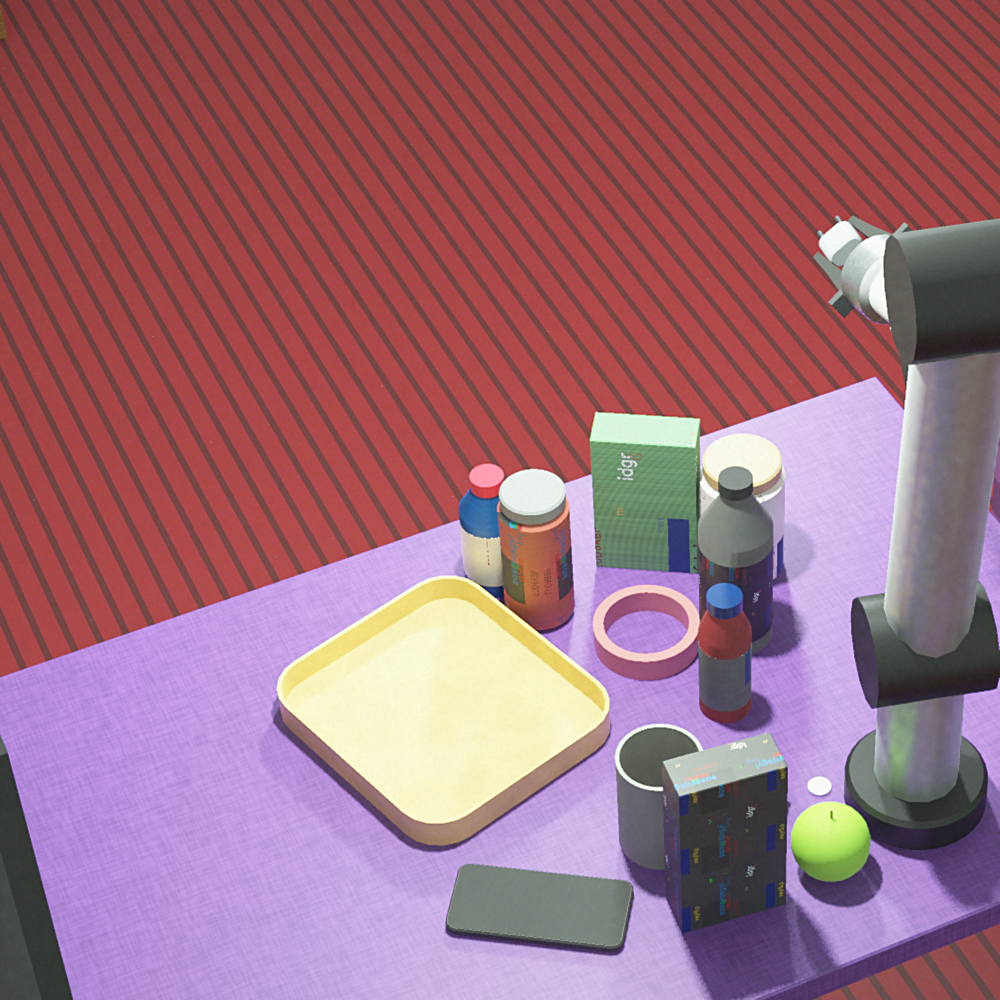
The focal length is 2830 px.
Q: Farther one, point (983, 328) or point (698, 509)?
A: Point (698, 509) is more distant.
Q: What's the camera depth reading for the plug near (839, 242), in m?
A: 2.32m, roughly.
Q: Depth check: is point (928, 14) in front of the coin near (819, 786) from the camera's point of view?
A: No.
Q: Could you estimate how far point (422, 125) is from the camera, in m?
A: 4.48m.
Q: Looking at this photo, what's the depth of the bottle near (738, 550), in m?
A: The bottle near (738, 550) sits about 2.40m away.
